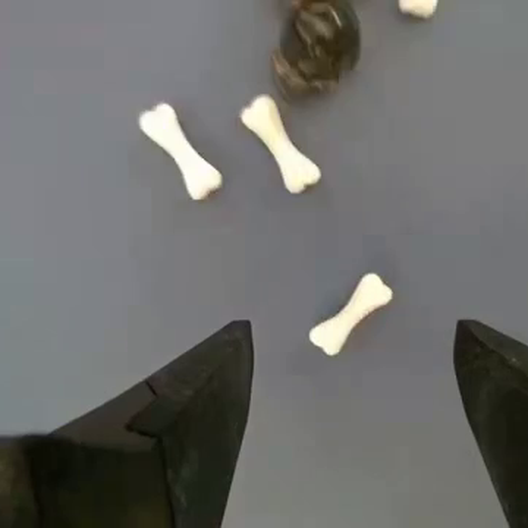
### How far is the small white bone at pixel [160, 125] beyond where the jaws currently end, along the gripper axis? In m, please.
0.027

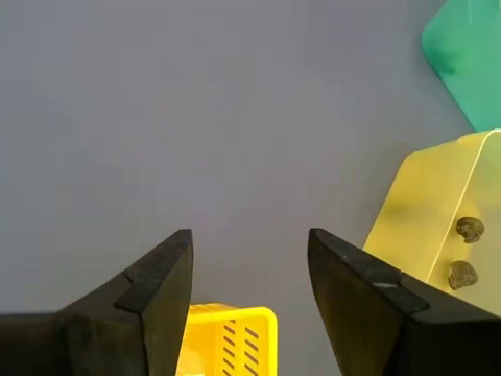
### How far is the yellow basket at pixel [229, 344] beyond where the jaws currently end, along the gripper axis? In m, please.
0.069

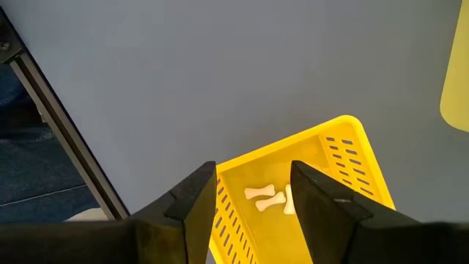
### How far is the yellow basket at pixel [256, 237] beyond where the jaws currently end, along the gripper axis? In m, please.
0.069

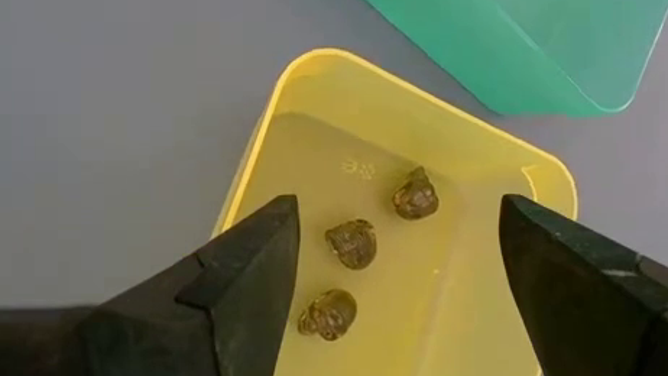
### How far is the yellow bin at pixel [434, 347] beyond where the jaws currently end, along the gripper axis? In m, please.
0.074

